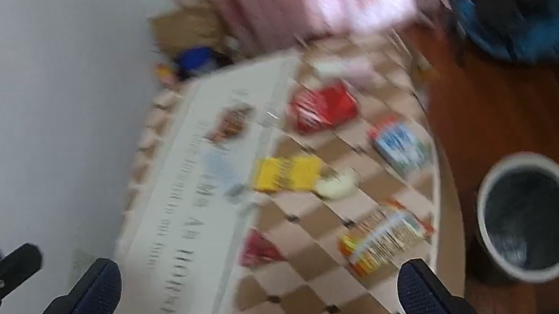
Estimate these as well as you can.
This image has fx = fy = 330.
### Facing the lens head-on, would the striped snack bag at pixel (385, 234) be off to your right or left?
left

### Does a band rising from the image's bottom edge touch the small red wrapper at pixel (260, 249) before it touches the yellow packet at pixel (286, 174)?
yes

